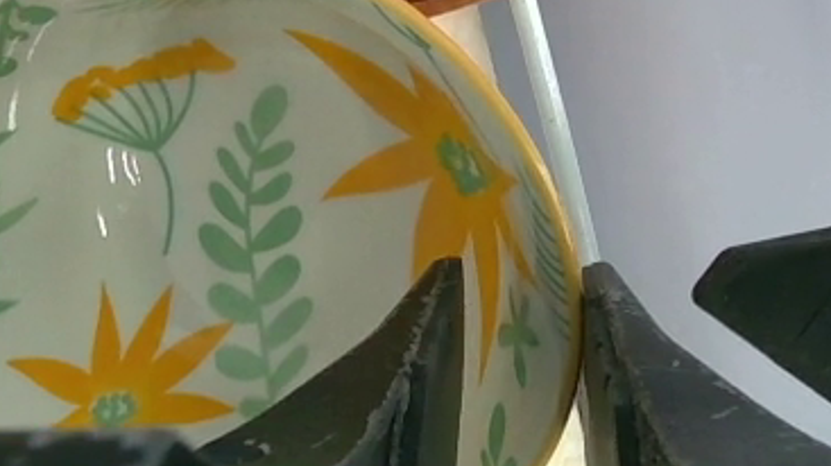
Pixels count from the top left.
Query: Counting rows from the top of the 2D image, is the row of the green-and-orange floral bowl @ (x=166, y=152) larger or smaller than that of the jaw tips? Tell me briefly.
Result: The row number is smaller for the green-and-orange floral bowl @ (x=166, y=152).
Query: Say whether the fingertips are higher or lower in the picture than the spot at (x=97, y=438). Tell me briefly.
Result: In the picture, the fingertips appear higher than the spot at (x=97, y=438).
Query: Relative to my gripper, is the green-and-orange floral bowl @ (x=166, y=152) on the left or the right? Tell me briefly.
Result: Left, that's it.
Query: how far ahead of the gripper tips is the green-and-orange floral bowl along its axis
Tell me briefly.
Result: Something like 3.5 cm.
